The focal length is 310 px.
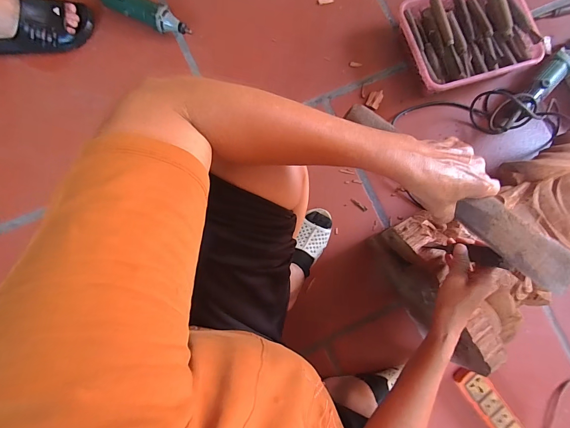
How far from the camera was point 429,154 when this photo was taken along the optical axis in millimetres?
291

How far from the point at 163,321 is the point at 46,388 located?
4.7 cm

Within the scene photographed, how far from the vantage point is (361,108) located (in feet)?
1.100

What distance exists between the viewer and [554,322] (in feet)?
2.234

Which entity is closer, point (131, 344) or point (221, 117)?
point (131, 344)

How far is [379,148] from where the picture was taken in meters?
0.280

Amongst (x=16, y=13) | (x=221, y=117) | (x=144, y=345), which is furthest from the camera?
(x=16, y=13)

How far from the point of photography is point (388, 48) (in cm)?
80.6

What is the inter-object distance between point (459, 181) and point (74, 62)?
0.878 m

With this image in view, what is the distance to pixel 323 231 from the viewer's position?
2.253 ft

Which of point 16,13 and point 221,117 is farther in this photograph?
point 16,13

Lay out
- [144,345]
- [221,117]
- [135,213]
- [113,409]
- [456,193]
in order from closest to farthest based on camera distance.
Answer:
[113,409] → [144,345] → [135,213] → [221,117] → [456,193]

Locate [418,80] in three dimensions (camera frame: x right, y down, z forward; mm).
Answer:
(341, -334, 777)

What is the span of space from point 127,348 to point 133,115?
169mm

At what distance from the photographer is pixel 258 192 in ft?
1.138

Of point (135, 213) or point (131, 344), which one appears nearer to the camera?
point (131, 344)

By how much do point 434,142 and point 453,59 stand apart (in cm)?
56.6

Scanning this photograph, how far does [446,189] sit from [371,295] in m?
0.465

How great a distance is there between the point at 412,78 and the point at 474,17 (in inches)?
7.78

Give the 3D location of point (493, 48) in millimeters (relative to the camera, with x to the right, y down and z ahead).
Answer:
(507, -398, 732)

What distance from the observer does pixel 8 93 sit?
772 millimetres

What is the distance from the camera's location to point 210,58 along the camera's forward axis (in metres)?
0.787

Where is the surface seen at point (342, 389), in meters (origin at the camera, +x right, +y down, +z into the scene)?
(0.113, 0.339, 0.585)
